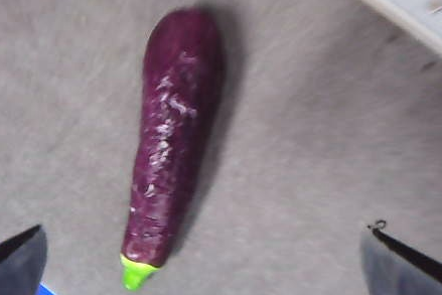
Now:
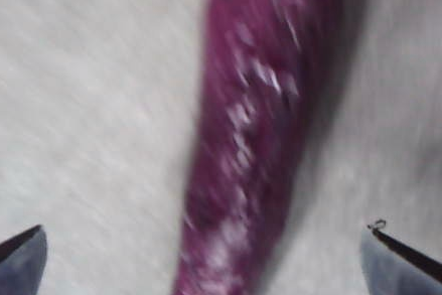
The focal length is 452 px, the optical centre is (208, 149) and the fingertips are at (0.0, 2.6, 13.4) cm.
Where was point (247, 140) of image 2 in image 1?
[169, 145]
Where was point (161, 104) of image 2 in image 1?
[120, 115]
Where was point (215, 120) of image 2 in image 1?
[151, 131]
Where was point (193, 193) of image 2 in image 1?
[138, 174]
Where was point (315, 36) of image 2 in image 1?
[207, 86]
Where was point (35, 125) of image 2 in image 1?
[35, 126]
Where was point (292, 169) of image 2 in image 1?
[197, 162]
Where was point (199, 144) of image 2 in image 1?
[141, 144]
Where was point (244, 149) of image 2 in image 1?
[167, 150]
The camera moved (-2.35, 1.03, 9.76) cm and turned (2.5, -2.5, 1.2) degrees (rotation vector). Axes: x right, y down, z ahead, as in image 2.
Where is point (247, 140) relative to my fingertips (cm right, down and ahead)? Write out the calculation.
Same point in image 1: (169, 145)
Lens distortion: small
Without the rotation = (169, 145) rotated by (-2.5, 2.5, -1.2) degrees = (189, 165)
Shift in x = 189 - 247 = -58 px
Pixels from centre = 189 - 208 = -19 px
Depth = (focal length * move right - pixels from centre * move ahead) / shift = (452 * (-2.35) - (-19) * 9.76) / (-58) = (-1062.2 - (-185.44)) / (-58) = -876.76 / (-58) = 15.1 cm
Right of the camera = (x - centre x) * depth / focal length = (247 - 208) * 15.1 / 452 = 1.3 cm
Down from the camera = (y - centre y) * depth / focal length = (140 - 149) * 15.1 / 452 = -0.3 cm
From the fingertips = (right, down, depth) - fingertips = (1.3, -0.3, 15.1) - (0.0, 2.6, 13.4) = (1.3, -2.9, 1.7) cm
Is that point where the fingertips would close? no
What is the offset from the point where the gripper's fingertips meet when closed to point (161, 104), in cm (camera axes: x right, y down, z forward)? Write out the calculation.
Same point in image 1: (120, 115)
Lens distortion: small
Without the rotation = (120, 115) rotated by (-2.5, 2.5, -1.2) degrees = (140, 137)
Shift in y = 137 - 104 = 33 px
Pixels from centre = 137 - 149 = -12 px
Depth = (focal length * move down - pixels from centre * move ahead) / shift = (452 * 1.03 - (-12) * 9.76) / 33 = (465.56 - (-117.12)) / 33 = 582.68 / 33 = 17.7 cm
Right of the camera = (x - centre x) * depth / focal length = (161 - 208) * 17.7 / 452 = -1.8 cm
Down from the camera = (y - centre y) * depth / focal length = (104 - 149) * 17.7 / 452 = -1.8 cm
From the fingertips = (right, down, depth) - fingertips = (-1.8, -1.8, 17.7) - (0.0, 2.6, 13.4) = (-1.8, -4.4, 4.3) cm
Is that point where the fingertips would close? no
